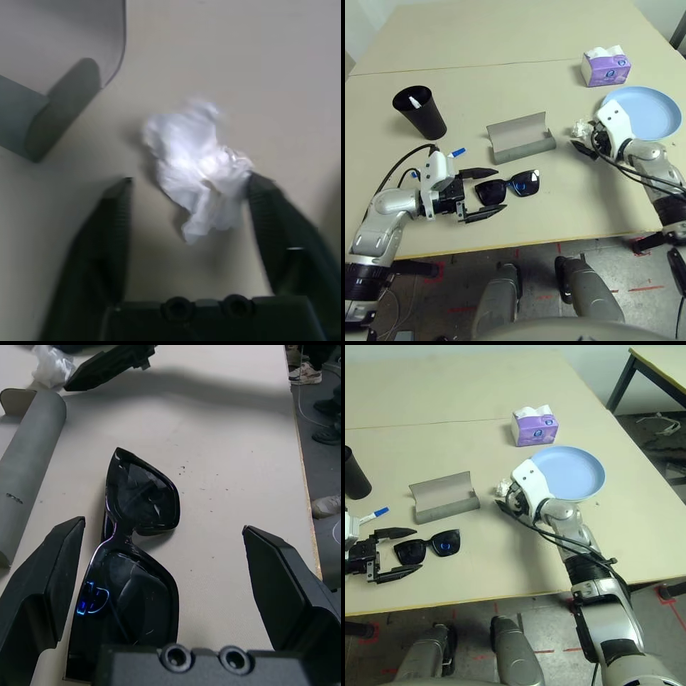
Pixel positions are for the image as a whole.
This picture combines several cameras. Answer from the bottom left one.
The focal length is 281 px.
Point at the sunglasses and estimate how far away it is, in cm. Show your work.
Position in the image: (139, 559)
Edge pixels: (89, 562), (173, 580)
Apparent size = sqrt((173 - 89)^2 + (580 - 562)^2) = 86 px
Real size ≈ 4.6 cm
Depth = focal length * real size / apparent size = 281 * 4.6 / 86 = 15.0 cm
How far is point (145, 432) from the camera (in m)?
0.246
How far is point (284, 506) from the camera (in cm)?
20.1
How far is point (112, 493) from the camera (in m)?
0.168
